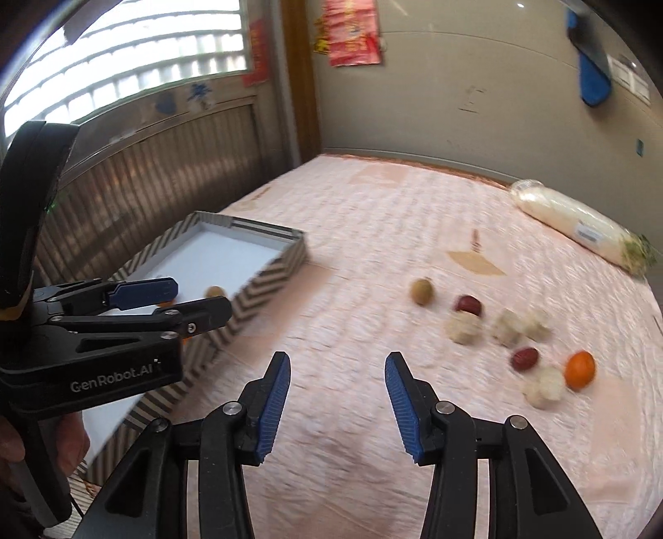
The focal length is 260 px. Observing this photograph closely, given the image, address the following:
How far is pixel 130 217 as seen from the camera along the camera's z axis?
1.220 ft

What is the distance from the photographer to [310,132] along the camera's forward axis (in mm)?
696

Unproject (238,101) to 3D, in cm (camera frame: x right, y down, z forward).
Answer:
(-23.5, -48.1, 47.1)

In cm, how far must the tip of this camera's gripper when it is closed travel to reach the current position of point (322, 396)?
5.8

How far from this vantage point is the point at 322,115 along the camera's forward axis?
2.251 feet

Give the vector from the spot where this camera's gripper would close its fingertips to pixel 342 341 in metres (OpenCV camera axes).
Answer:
(0.007, 0.002, 0.078)

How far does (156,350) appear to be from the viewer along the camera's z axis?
0.240 feet

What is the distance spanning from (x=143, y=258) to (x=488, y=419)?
17.25 inches

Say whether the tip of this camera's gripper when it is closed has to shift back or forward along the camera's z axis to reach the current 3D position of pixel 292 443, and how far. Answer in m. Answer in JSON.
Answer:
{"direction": "forward", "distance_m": 0.021}

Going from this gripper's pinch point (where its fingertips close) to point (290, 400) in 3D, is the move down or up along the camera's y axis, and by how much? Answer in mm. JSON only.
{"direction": "down", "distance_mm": 40}

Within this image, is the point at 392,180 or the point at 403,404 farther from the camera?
the point at 392,180

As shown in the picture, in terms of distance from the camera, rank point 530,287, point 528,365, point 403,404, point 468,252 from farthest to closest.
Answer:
1. point 468,252
2. point 530,287
3. point 528,365
4. point 403,404

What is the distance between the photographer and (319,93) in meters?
0.629

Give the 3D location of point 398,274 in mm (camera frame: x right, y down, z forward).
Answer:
(68, -21, 261)

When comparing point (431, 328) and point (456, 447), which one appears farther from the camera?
point (431, 328)

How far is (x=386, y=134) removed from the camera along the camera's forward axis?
0.640 meters

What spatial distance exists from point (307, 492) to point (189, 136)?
63.1 cm

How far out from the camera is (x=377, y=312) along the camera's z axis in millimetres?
226

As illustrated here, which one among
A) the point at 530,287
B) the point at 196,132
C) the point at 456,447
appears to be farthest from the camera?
the point at 196,132

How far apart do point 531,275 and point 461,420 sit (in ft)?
0.902

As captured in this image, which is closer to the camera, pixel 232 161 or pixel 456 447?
pixel 456 447

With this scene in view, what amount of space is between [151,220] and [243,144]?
308mm

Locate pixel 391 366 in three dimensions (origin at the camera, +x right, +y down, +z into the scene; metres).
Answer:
(0.026, 0.032, 0.109)

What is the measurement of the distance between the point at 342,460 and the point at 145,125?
0.595m

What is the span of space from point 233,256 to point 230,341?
0.136 m

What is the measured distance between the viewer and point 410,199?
38.9cm

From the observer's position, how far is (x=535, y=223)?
0.323 metres
